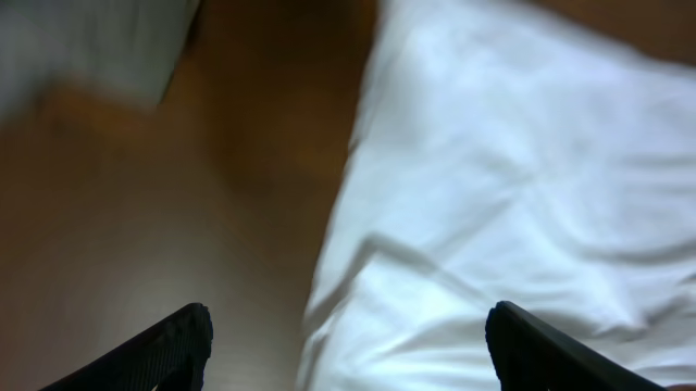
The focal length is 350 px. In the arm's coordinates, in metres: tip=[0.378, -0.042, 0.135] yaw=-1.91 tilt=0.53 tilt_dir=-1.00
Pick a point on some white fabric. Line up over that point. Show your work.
White fabric: at (518, 197)
Spot straight below the gripper: (273, 236)
Error right in the picture ≈ 0.199 m
Error up in the picture ≈ 0.026 m
Picture right, in the arm's axes = (cos(yaw), sin(yaw)) = (cos(-1.91), sin(-1.91)) = (-0.333, -0.943)
Picture up, in the arm's axes = (-sin(yaw), cos(yaw)) = (0.943, -0.333)
Move = error right · picture right + error up · picture up = 0.199 · (-0.333, -0.943) + 0.026 · (0.943, -0.333) = (-0.042, -0.196) m
Goal = tip + move = (0.378, -0.042) + (-0.042, -0.196) = (0.336, -0.238) m
Length of the move = √((-0.042)² + (-0.196)²) = 0.200 m
Lined up to begin with (within 0.02 m)? 0.200 ≥ 0.02, so no
